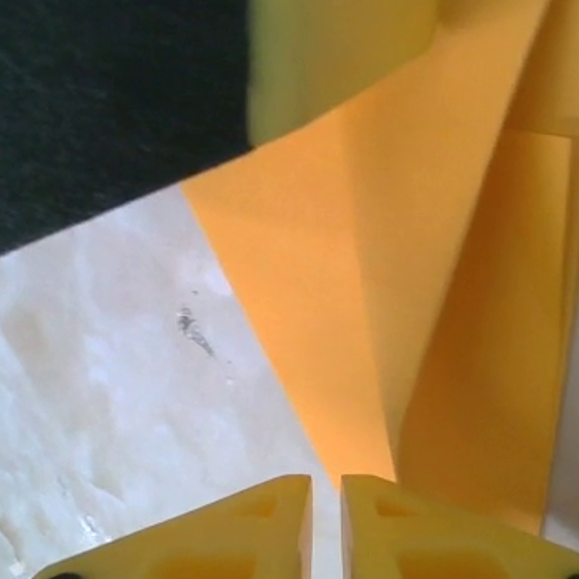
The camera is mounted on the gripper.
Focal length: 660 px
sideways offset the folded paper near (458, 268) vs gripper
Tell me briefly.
The TCP must translate sideways to align with the folded paper near (458, 268), by 20mm right.
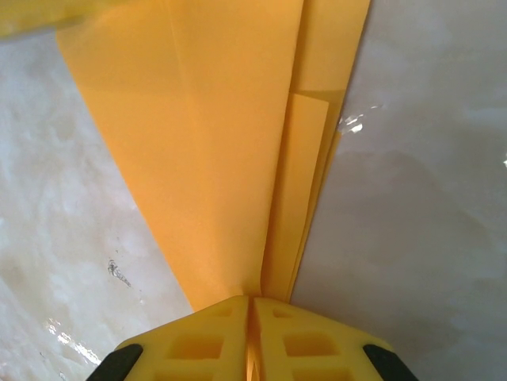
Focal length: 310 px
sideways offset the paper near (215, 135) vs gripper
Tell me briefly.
The TCP must translate sideways to align with the paper near (215, 135), by 11mm left.
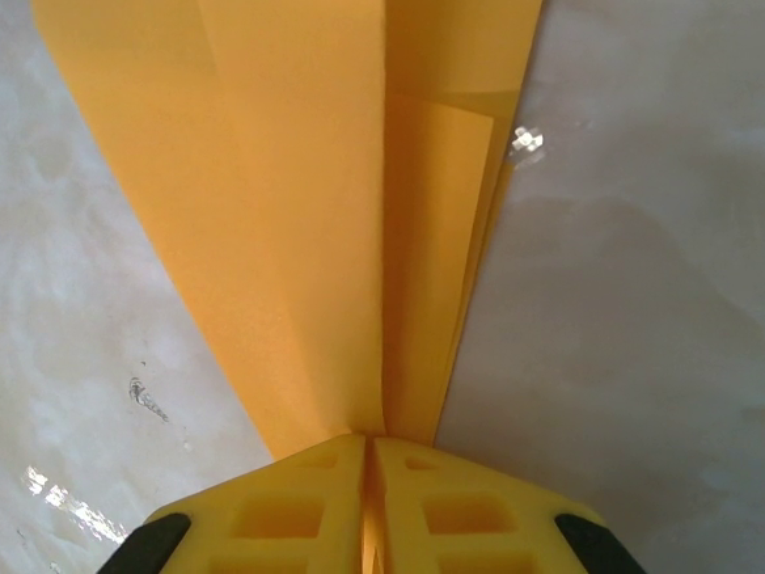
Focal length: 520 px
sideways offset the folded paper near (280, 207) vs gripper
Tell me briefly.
The TCP must translate sideways to align with the folded paper near (280, 207), by 16mm left.
